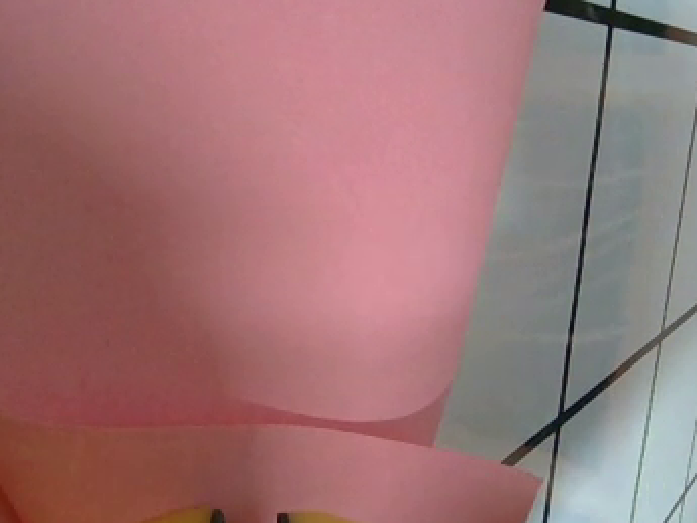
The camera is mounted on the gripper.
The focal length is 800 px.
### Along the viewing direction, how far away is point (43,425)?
75 mm

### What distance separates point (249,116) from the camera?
92 mm

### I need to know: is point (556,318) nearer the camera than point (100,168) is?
No

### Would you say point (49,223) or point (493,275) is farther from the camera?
Point (493,275)

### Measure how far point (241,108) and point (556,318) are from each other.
128 mm

